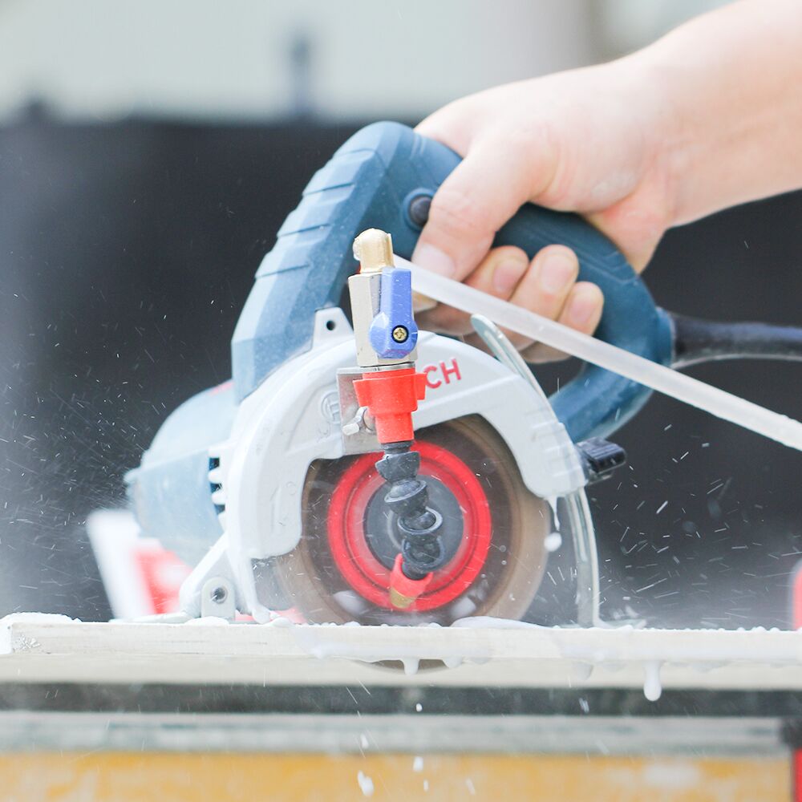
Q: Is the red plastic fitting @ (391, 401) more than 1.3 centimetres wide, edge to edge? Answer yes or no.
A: yes
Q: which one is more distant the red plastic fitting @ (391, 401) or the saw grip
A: the saw grip
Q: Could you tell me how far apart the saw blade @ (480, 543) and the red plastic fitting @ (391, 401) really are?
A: approx. 8.0 centimetres
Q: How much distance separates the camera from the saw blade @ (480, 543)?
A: approx. 53.6 centimetres
